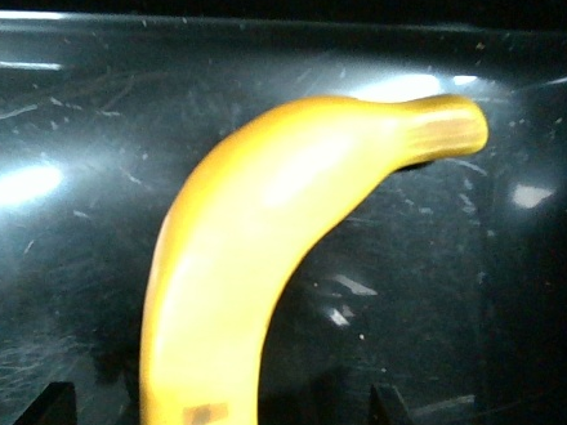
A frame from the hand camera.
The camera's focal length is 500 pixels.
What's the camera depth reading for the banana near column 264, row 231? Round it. 13 cm
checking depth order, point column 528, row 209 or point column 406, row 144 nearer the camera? point column 406, row 144
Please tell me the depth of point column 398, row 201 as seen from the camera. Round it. 17 cm
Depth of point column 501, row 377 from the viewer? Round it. 17 cm
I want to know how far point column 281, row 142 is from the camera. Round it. 13 cm
